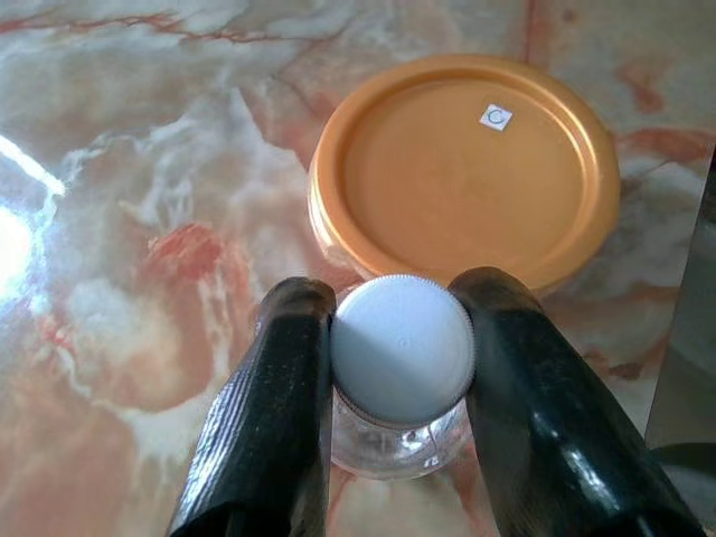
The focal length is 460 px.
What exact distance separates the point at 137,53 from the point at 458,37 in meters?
0.230

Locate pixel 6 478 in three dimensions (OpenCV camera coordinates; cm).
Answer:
(-16.9, 10.1, 21.3)

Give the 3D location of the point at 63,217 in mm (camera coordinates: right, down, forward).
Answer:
(-182, -30, 272)

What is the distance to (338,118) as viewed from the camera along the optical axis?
0.697 ft

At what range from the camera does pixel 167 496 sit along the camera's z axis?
0.671 feet

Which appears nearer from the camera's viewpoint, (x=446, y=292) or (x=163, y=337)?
(x=446, y=292)

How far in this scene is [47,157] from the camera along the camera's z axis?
0.959 feet

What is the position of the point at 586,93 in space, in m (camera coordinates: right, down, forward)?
(0.141, -0.108, 0.280)

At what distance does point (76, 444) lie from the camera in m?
0.217

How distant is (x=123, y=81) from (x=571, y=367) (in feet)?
1.147

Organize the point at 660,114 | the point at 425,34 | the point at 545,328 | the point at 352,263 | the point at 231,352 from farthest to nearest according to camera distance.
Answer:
1. the point at 425,34
2. the point at 660,114
3. the point at 231,352
4. the point at 352,263
5. the point at 545,328

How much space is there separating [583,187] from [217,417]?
7.16 inches

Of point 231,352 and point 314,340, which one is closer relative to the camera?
point 314,340

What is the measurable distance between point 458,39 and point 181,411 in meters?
0.287

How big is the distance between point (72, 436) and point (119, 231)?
11.4 cm

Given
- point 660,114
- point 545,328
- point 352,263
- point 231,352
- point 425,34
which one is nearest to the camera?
point 545,328

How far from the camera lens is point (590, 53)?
293 millimetres

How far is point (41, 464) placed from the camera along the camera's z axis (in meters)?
0.214

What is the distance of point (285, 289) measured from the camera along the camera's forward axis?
9.9 centimetres

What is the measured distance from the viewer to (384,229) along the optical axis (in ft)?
0.625

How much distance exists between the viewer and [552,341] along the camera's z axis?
2.78 inches

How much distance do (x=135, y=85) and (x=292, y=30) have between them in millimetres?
116
